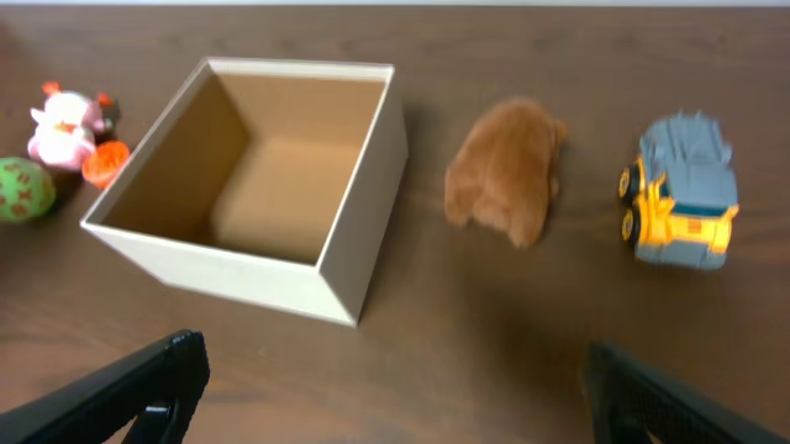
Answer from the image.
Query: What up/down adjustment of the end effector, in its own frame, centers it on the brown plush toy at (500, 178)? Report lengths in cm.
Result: 2.2 centimetres down.
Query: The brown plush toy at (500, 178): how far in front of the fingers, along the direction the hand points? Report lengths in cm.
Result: Roughly 20.6 centimetres.
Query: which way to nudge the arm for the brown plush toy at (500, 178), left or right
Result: Right.
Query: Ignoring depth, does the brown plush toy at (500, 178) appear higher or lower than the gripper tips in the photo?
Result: Higher.
